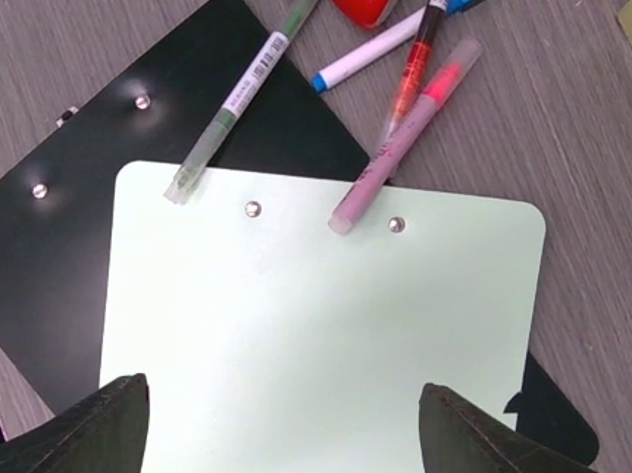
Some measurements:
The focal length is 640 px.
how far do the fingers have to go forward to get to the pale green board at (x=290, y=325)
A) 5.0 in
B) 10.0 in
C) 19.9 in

A)

